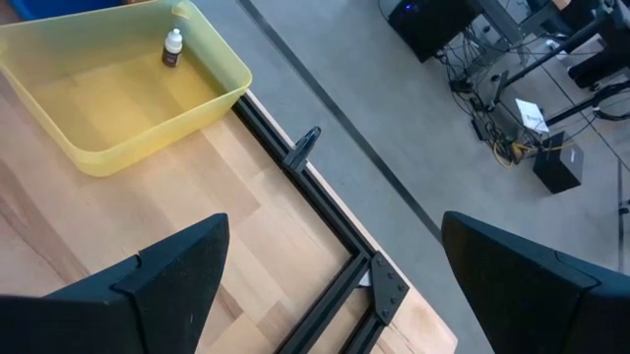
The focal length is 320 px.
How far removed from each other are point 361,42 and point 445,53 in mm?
834

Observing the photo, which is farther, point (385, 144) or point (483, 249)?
point (385, 144)

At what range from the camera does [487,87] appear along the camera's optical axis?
8.810 feet

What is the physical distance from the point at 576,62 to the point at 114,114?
479.3cm

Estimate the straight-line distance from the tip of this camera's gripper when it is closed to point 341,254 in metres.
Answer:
0.283

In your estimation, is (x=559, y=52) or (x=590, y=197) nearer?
(x=559, y=52)

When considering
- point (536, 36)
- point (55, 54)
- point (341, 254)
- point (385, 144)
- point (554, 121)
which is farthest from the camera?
point (554, 121)

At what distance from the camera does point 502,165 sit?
2341mm

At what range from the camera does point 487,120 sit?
8.109ft

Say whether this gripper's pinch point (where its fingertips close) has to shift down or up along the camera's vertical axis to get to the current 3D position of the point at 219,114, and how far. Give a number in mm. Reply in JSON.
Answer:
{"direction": "up", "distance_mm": 87}

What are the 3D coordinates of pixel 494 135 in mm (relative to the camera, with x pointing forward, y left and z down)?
(2425, -1386, -311)

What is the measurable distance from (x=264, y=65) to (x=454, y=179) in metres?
1.316

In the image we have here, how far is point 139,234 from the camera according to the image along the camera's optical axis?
28.6 centimetres

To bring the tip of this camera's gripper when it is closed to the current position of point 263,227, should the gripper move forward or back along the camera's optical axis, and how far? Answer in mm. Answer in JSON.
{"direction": "forward", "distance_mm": 239}

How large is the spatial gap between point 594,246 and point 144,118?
128.19 inches

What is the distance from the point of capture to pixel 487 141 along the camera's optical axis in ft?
7.743

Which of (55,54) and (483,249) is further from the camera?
(55,54)

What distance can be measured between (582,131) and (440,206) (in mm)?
2731

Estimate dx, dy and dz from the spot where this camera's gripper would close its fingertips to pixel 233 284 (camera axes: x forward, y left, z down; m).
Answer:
(0.199, 0.087, 0.087)

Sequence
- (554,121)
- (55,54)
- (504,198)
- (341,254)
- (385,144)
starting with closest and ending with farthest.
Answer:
(55,54) → (341,254) → (385,144) → (504,198) → (554,121)

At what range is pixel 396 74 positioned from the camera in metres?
2.184

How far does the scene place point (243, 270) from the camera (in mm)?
319

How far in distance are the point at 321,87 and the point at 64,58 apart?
154.3cm

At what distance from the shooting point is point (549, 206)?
7.950 feet

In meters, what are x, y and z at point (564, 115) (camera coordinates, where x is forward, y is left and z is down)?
(2.572, -2.045, -0.491)

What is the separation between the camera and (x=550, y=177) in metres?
2.457

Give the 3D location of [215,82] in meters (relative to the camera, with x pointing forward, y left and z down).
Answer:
(0.384, 0.117, -0.113)
